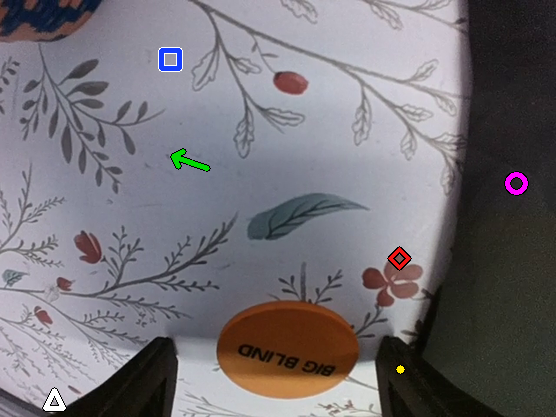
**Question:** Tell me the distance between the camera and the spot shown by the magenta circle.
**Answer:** 6.8cm.

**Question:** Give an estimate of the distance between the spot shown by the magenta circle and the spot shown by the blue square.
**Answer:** 10.3cm.

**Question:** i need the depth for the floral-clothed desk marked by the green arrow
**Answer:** 7.3cm.

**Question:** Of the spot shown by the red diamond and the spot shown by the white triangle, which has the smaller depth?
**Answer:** The spot shown by the red diamond.

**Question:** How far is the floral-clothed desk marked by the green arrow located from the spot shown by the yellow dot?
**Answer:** 8.8cm.

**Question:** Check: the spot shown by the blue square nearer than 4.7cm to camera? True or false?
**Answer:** False.

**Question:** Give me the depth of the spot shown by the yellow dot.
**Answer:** 7.3cm.

